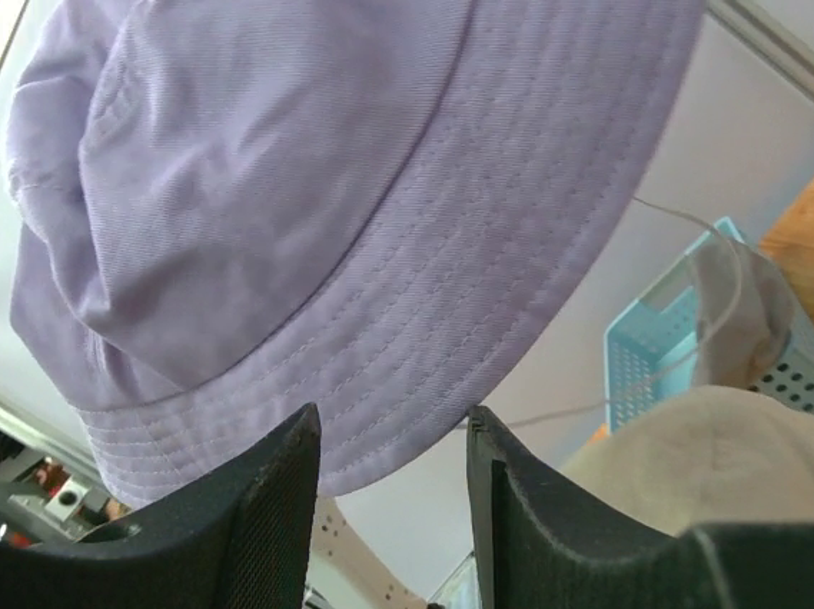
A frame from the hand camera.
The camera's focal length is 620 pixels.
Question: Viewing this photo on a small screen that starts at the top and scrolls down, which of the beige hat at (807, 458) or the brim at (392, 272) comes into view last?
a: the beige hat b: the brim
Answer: a: the beige hat

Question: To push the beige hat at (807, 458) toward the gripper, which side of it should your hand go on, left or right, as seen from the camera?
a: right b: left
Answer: a: right

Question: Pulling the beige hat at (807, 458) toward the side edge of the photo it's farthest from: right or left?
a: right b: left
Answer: b: left

